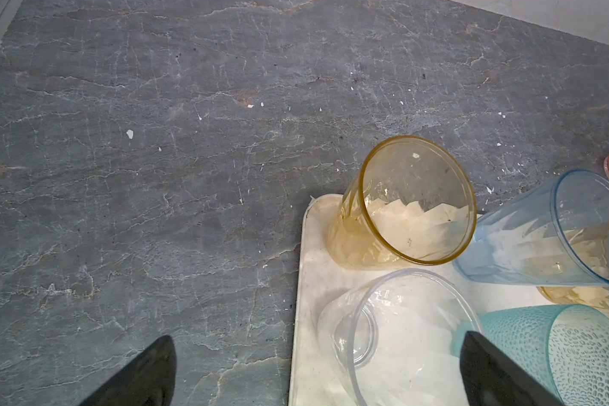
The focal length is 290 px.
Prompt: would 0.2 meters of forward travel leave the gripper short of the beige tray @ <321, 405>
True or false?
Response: False

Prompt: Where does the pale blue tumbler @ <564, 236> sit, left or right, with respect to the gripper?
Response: Right

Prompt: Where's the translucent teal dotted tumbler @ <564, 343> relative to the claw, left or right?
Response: Right

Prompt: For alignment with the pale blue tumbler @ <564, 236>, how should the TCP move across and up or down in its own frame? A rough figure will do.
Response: Right by 0.17 meters, then down by 0.03 meters

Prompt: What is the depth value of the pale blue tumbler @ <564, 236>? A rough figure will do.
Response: Approx. 0.20 meters

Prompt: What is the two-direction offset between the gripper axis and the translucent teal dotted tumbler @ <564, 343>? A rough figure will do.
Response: Right by 0.17 meters, then down by 0.09 meters

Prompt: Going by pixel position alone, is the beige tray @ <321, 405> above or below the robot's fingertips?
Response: Below

